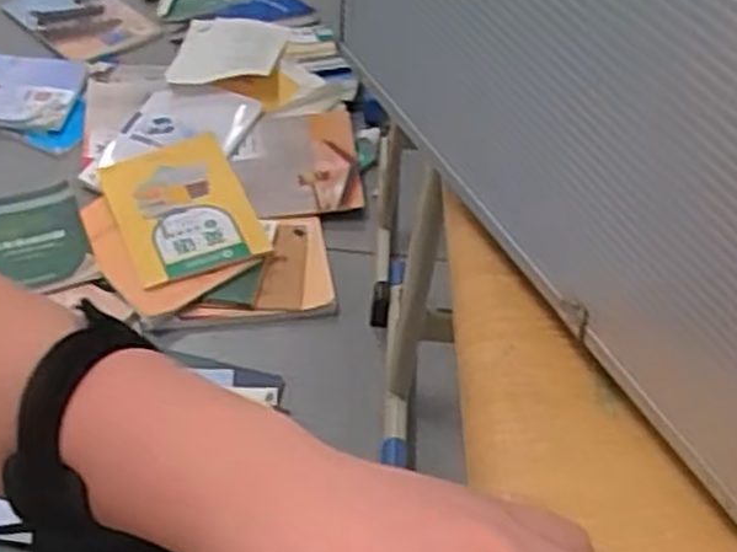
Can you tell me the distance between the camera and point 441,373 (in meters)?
1.101

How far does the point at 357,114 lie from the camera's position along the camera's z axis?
1.538m

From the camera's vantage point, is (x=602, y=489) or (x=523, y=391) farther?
(x=523, y=391)

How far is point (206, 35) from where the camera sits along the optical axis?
62.08 inches

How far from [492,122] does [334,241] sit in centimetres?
61.7

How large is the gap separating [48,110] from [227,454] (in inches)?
50.91

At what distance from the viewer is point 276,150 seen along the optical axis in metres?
1.444

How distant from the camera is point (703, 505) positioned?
34.8 centimetres

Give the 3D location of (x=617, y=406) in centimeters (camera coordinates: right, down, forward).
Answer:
(10.5, 5.5, 38.3)

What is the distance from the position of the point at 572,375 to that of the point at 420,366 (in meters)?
0.717

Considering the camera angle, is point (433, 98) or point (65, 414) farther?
point (433, 98)

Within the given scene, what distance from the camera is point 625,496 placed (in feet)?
1.140

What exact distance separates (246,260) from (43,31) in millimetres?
659

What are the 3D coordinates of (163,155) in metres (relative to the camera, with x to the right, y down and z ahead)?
(-0.319, -0.187, 1.378)

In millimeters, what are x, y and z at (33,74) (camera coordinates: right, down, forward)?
(-573, -345, 1511)

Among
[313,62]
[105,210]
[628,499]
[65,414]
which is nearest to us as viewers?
[65,414]

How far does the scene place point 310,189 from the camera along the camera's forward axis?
1416mm

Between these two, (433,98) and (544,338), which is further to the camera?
(433,98)

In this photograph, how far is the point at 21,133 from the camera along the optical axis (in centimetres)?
141.3

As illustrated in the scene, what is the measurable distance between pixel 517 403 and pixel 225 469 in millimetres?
151

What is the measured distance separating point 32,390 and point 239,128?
3.848 feet

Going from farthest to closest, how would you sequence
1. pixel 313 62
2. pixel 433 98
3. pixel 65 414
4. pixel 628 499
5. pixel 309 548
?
1. pixel 313 62
2. pixel 433 98
3. pixel 628 499
4. pixel 65 414
5. pixel 309 548

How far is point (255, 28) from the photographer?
1579mm
